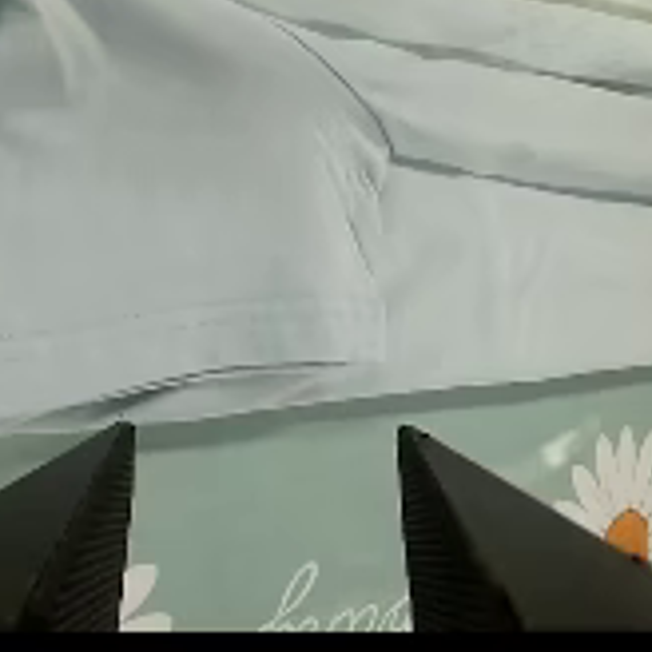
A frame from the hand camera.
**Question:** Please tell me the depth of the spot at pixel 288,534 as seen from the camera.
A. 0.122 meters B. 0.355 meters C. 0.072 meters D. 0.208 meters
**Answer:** B

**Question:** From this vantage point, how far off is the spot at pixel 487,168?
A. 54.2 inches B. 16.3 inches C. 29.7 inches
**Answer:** B

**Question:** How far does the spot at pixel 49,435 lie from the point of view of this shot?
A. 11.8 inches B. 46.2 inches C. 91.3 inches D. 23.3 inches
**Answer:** A

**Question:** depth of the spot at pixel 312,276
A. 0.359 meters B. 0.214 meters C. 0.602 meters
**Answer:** A

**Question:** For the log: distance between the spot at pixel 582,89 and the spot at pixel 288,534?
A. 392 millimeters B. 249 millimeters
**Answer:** B

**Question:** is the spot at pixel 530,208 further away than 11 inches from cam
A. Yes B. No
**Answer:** A

